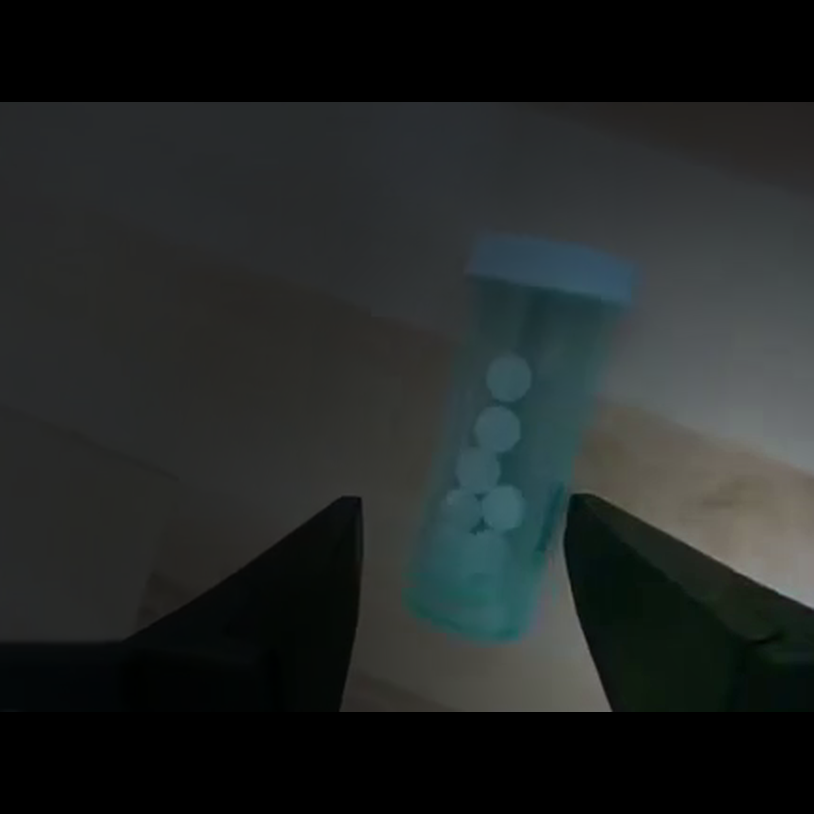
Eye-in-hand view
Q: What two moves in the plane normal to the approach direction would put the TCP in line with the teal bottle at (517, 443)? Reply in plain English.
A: 0.9 cm to the right and 1.2 cm up, then it's aligned.
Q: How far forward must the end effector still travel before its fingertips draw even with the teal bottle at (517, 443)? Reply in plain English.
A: I'd say 0.7 cm.
